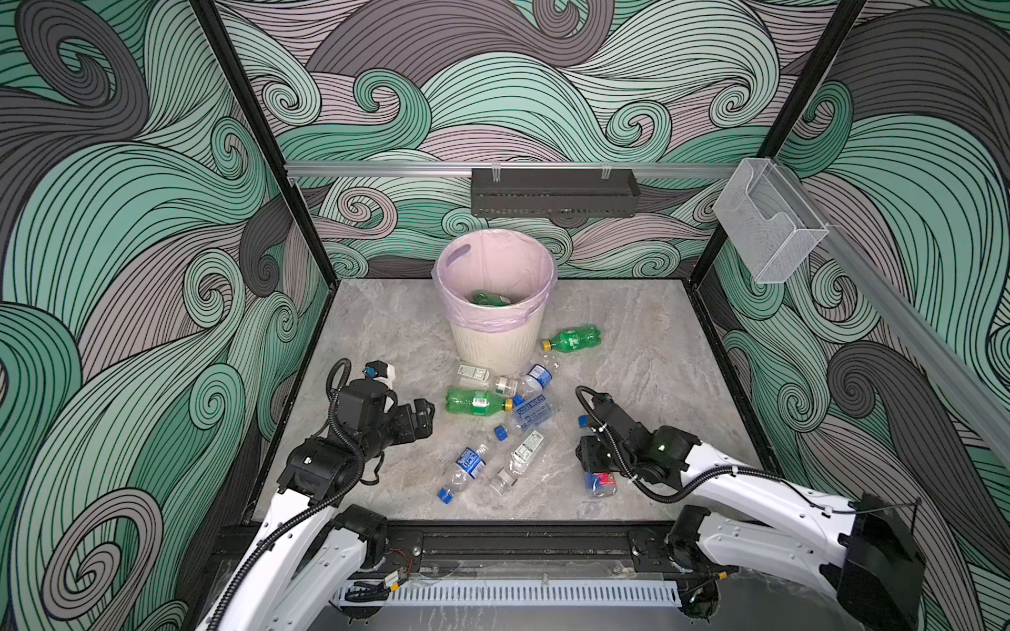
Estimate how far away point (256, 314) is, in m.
0.90
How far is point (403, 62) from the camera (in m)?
0.81
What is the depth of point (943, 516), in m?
0.59
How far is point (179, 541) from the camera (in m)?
0.68
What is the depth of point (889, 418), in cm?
66.6
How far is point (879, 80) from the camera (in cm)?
68.2
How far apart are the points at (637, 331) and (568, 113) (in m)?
0.61
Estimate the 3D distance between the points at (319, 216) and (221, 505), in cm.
73.7
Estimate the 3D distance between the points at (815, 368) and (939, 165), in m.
0.42
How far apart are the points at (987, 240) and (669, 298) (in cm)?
67.7
